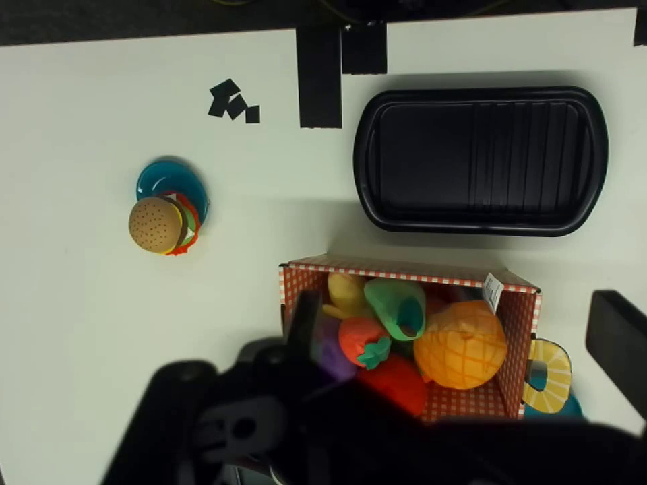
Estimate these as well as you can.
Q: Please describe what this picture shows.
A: A white surface is seen from above, holding a black tray, a toy burger on a blue dish, and a red-and-white checkered box of toy food, with dark gripper parts in the foreground.
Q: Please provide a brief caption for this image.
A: Toy food and a black tray on a white surface
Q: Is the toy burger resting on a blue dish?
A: Yes, it is.
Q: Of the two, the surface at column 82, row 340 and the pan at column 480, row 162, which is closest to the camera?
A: The pan at column 480, row 162.
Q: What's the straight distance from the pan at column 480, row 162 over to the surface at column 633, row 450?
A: Around 482 mm.
